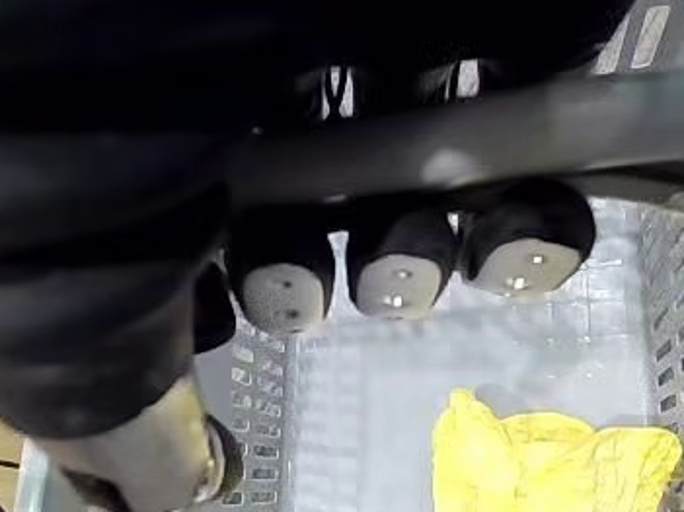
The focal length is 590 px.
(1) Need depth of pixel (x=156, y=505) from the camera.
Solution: 9.3 cm, roughly.
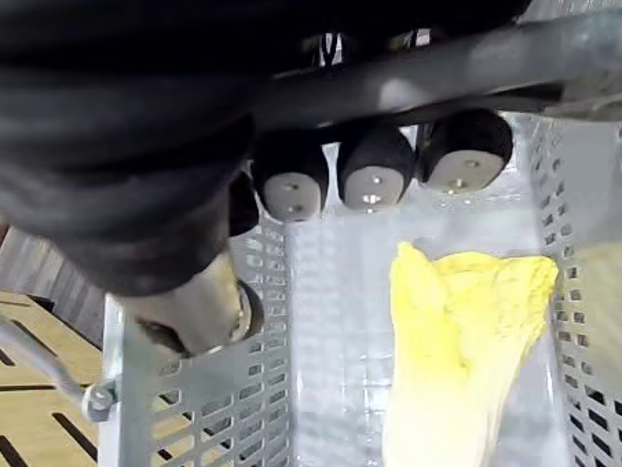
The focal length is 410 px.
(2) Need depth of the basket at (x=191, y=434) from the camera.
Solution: 22.4 cm, roughly.
